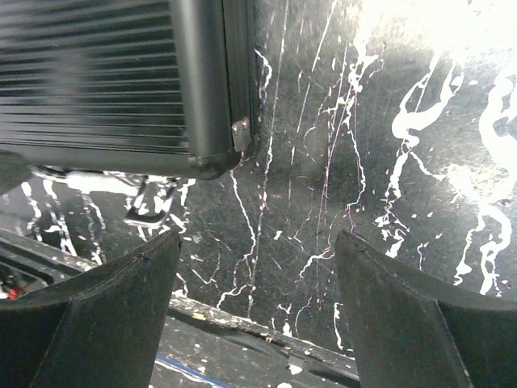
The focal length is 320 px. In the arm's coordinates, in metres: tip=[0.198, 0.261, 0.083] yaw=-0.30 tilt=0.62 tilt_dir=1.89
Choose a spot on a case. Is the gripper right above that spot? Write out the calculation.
Case: at (139, 86)
Going straight down, the gripper lands at: (295, 194)
Offset right in the image: about -0.055 m
Offset up in the image: about 0.068 m
Image right, in the arm's axes = (cos(yaw), sin(yaw)) = (cos(-0.30), sin(-0.30)) = (0.955, -0.296)
Image up, in the arm's axes = (-sin(yaw), cos(yaw)) = (0.296, 0.955)
Move = offset right * image right + offset up * image up = -0.055 * (0.955, -0.296) + 0.068 * (0.296, 0.955) = (-0.032, 0.081) m
Goal = tip + move = (0.198, 0.261) + (-0.032, 0.081) = (0.166, 0.342) m
Length of the move = sqrt((-0.032)^2 + 0.081^2) = 0.087 m
Lined up (within 0.02 m)? 0.087 >= 0.02, so no
